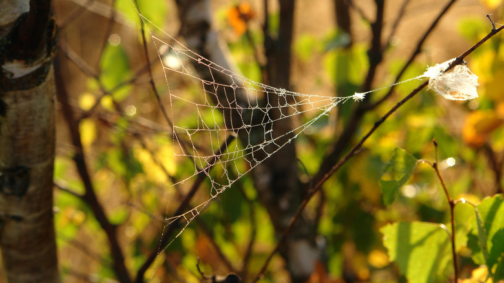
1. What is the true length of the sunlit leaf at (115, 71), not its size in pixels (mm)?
It's 50 millimeters long.
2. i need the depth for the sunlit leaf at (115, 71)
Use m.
About 0.598 meters.
